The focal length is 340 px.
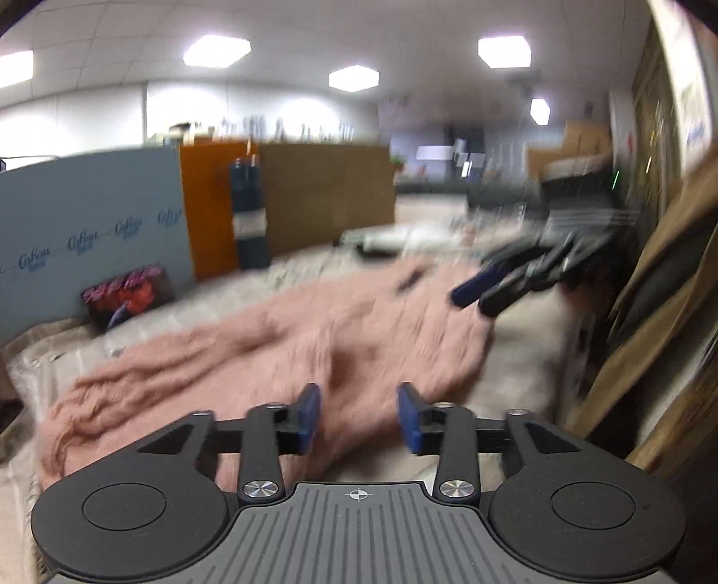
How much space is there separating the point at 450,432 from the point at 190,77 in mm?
4556

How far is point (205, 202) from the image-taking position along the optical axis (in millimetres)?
599

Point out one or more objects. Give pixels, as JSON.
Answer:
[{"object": "pink knit", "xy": [251, 354]}]

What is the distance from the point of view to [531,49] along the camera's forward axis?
102.66 inches

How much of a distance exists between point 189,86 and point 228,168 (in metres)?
3.899

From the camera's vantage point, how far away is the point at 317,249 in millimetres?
837

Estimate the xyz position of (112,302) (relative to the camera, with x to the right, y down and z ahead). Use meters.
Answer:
(-0.383, -0.010, 0.413)

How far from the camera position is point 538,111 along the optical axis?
444.1 cm

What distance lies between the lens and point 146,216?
0.466 meters

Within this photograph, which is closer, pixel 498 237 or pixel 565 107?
pixel 498 237

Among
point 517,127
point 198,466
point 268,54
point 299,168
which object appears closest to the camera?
point 198,466

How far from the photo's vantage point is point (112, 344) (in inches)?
14.04

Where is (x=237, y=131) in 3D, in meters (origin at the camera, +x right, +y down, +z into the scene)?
(-1.598, -2.312, 3.706)

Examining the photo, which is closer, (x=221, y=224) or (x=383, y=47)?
(x=221, y=224)

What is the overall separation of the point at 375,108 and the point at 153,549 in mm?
6446

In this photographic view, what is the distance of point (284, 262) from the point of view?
727 mm

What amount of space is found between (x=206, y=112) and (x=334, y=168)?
3745mm

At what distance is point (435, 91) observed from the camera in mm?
4622
